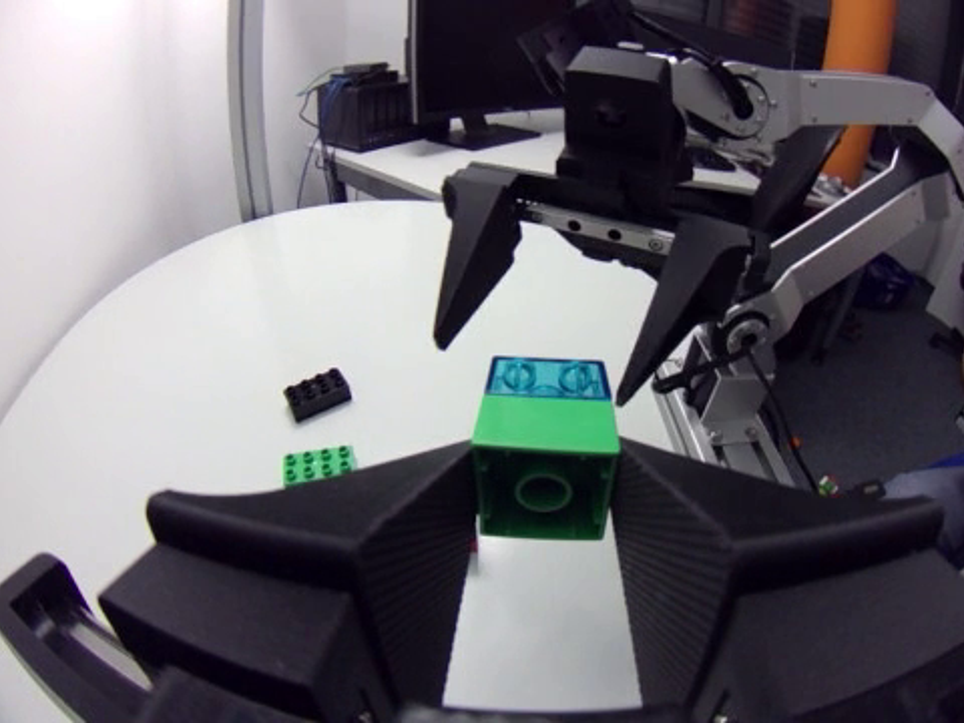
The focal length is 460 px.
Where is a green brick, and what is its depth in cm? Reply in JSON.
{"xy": [547, 466], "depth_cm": 9.8}
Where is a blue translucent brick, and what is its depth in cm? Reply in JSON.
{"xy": [547, 378], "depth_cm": 11.6}
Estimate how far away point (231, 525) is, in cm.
3.8
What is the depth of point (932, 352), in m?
1.903
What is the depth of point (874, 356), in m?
1.818
